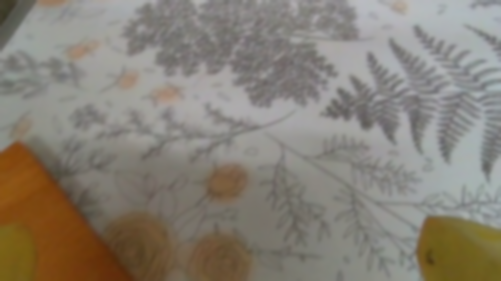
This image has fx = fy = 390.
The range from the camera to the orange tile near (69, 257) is 16.9cm.
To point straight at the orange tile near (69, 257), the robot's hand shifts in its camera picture down.
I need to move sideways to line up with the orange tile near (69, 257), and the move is 6.8cm left.
